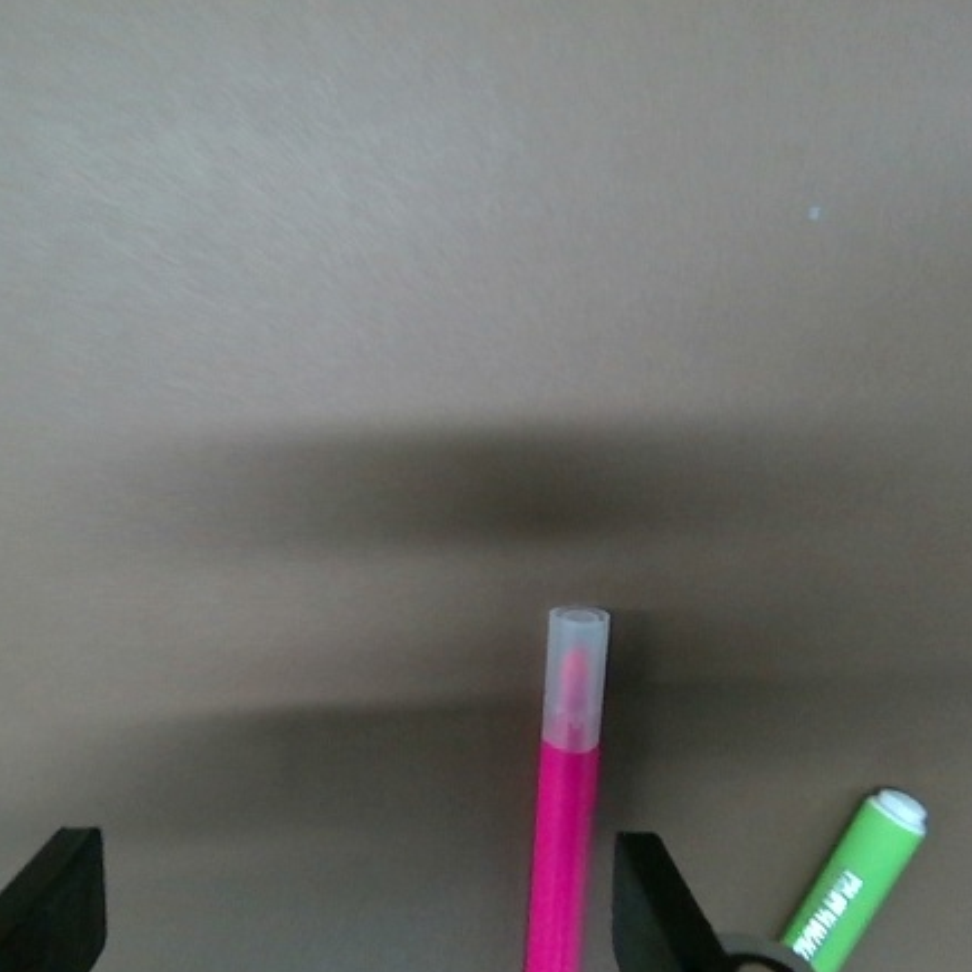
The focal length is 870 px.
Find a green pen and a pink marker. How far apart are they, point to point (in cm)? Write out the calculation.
Green pen: pixel (854, 890), depth ~ 23.1 cm
Pink marker: pixel (561, 836), depth ~ 22.9 cm
Gap across the image ~ 8.1 cm
Depth gap = 23.1 - 22.9 = 0.2 cm
Straight-line distance = sqrt(gap across the image**2 + depth gap**2) = sqrt(8.1**2 + 0.2**2) = 8.1 cm
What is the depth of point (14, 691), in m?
0.227
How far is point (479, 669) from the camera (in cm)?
22.8
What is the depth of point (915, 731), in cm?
23.4
